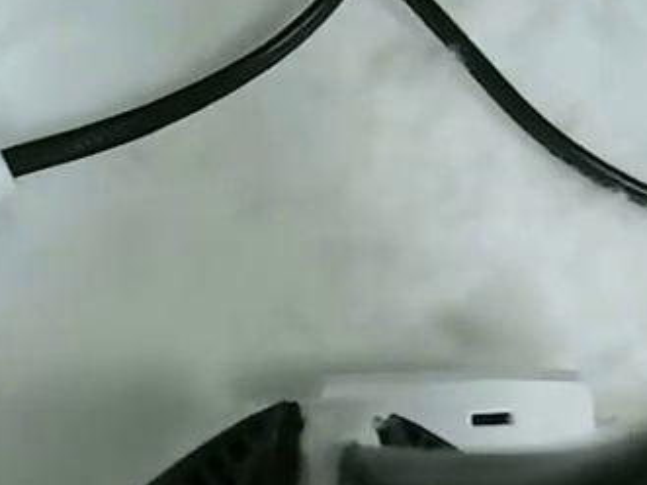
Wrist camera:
The estimated depth of the spot at pixel (x=565, y=374) from the camera is 15.7cm.
The spot at pixel (x=30, y=241) is at a depth of 15.7cm.
The depth at the spot at pixel (x=143, y=423) is 15.1cm.
From the spot at pixel (x=151, y=122) to the spot at pixel (x=182, y=278) it is 2.9cm.
The distance between the lens and the spot at pixel (x=32, y=319) is 15.4cm.
The spot at pixel (x=151, y=122) lies at roughly 16.2cm from the camera.
The distance from the camera to the spot at pixel (x=182, y=278) comes out to 15.7cm.
In camera coordinates, the spot at pixel (x=405, y=106) has a depth of 16.7cm.
